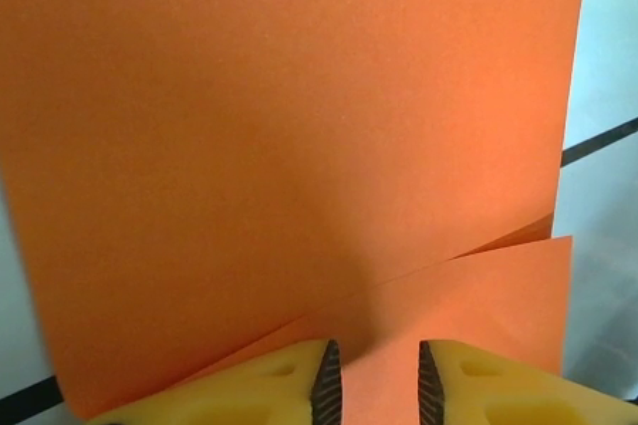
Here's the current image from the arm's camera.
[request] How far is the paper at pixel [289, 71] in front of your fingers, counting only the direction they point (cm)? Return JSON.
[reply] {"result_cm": 0.6}
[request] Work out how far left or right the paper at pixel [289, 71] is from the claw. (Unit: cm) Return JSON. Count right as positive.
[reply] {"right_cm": -1.3}
